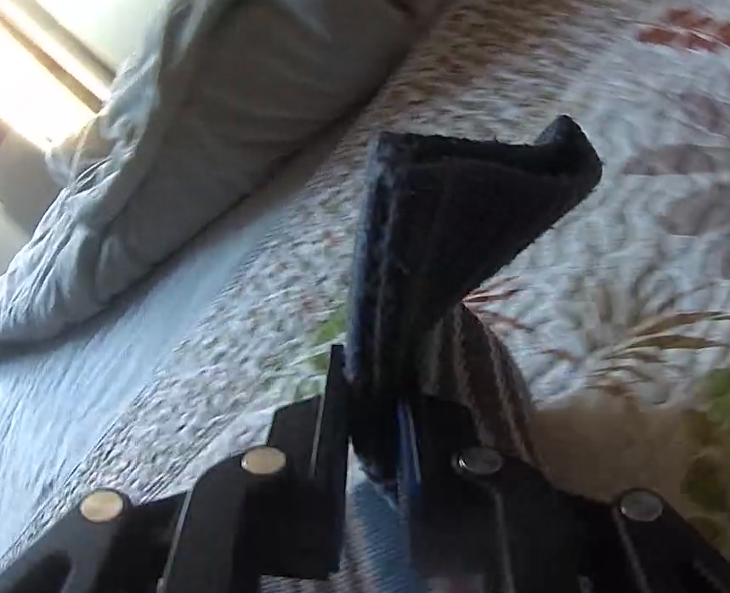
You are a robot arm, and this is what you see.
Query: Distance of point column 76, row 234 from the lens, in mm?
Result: 734mm.
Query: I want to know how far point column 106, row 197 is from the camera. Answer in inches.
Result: 25.1in.
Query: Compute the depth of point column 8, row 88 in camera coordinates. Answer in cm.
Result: 130.1cm.
